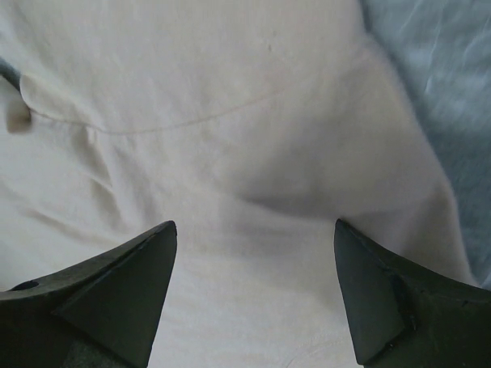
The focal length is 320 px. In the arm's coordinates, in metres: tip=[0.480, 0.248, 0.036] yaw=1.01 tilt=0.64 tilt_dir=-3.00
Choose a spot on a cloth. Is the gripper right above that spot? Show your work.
Cloth: at (252, 122)
Where the gripper would land: (270, 213)
Error right in the image ≈ -0.009 m
Error up in the image ≈ 0.046 m
Image right, in the arm's axes = (cos(yaw), sin(yaw)) = (cos(1.01), sin(1.01)) = (0.532, 0.847)
Image up, in the arm's axes = (-sin(yaw), cos(yaw)) = (-0.847, 0.532)
Move = error right · image right + error up · image up = -0.009 · (0.532, 0.847) + 0.046 · (-0.847, 0.532) = (-0.044, 0.017) m
New position = tip + move = (0.480, 0.248) + (-0.044, 0.017) = (0.436, 0.265) m
Length of the move = √((-0.044)² + 0.017²) = 0.047 m
Lined up (within 0.02 m)? 0.047 ≥ 0.02, so no
